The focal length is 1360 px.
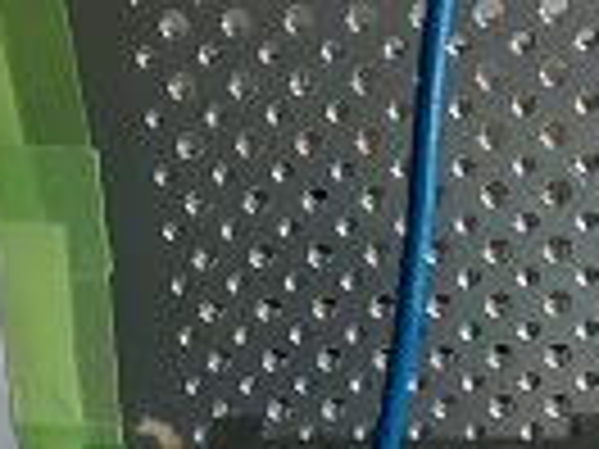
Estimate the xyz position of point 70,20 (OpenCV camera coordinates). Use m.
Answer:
(-0.072, -0.065, 0.448)

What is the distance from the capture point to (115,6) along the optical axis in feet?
1.46

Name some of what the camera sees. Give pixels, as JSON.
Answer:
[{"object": "blue cable", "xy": [428, 201]}]

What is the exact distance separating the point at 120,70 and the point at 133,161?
31 mm

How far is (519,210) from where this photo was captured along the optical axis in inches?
17.73

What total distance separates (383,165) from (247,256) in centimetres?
5.8

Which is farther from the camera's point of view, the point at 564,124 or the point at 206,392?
the point at 206,392

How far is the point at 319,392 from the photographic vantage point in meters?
0.49

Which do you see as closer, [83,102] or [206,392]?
[83,102]

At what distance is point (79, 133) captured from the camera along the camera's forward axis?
0.46 meters

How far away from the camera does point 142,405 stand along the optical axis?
498 millimetres

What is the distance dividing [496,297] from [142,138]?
0.13 metres

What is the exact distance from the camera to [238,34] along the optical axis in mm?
442

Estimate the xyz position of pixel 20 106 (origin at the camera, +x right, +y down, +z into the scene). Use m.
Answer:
(-0.091, -0.038, 0.462)

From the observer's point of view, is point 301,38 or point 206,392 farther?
point 206,392

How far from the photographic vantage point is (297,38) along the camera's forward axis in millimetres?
440

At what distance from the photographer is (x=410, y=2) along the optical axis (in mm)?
430

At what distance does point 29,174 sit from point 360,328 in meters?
0.12
